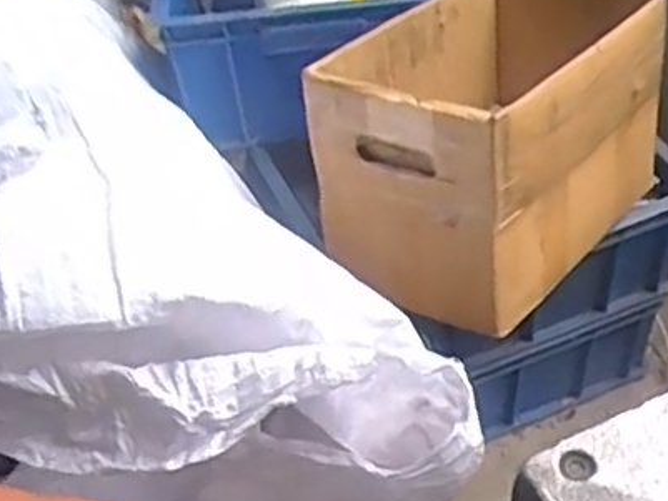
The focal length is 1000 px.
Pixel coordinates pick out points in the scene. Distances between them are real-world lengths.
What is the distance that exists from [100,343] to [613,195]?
1.693ft

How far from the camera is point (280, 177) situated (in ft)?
3.420

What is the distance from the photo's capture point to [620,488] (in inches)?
22.29

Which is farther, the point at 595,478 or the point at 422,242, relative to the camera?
the point at 422,242

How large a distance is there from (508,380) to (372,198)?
1.086 ft

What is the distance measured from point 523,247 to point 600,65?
160mm

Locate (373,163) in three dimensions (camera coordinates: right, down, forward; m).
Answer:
(0.033, -0.068, 0.809)

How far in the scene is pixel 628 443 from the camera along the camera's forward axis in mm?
585

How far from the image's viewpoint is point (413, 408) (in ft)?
2.132

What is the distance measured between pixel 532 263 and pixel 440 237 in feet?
0.292

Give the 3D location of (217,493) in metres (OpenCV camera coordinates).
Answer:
(-0.082, 0.172, 0.711)

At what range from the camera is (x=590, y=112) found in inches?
32.31

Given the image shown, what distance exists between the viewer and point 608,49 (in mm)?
811

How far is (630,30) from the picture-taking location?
32.92 inches

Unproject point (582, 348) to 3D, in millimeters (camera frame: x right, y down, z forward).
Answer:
(274, 108, 1075)

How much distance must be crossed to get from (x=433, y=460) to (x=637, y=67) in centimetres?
46.5

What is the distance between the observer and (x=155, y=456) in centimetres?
60.2

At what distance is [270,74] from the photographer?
1.014m

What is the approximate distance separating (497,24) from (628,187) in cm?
20.4
